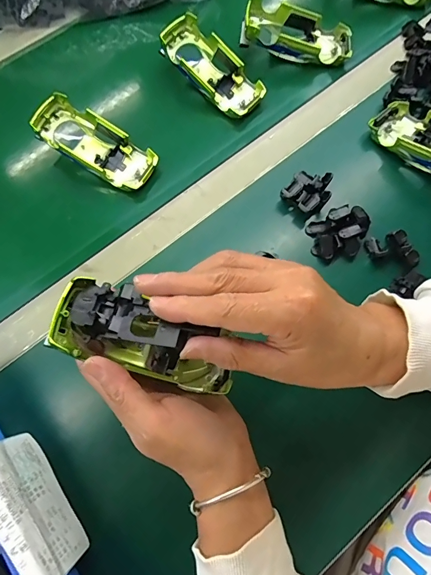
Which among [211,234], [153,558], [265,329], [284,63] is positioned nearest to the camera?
[265,329]

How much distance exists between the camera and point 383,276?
0.37 meters

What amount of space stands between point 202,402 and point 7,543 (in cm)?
14.9

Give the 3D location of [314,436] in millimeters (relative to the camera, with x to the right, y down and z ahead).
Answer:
(115, 174, 438)

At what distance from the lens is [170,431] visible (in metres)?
0.23

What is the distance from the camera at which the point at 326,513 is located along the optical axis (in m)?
0.41

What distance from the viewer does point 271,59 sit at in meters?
0.47

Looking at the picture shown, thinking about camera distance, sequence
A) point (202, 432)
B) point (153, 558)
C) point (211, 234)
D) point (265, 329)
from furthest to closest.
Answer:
point (211, 234)
point (153, 558)
point (202, 432)
point (265, 329)

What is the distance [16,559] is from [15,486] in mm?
43

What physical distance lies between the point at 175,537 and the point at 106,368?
17.1 centimetres

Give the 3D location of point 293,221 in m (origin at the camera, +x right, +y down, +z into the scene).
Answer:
(0.084, -0.071, 0.404)

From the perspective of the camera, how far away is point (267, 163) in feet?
1.37

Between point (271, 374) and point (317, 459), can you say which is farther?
point (317, 459)

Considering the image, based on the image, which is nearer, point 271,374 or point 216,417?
point 271,374

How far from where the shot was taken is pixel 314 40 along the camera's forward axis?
0.48 meters

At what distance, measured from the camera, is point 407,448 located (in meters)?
0.41

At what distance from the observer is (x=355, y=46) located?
1.572ft

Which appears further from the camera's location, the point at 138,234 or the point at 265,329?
the point at 138,234

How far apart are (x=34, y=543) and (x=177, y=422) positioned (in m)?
0.12

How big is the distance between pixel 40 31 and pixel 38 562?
0.59 meters

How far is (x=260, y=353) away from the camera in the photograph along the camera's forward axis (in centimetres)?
22.3

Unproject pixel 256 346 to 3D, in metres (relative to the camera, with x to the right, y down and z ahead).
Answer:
(0.024, 0.035, 0.226)

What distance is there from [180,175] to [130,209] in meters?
0.07
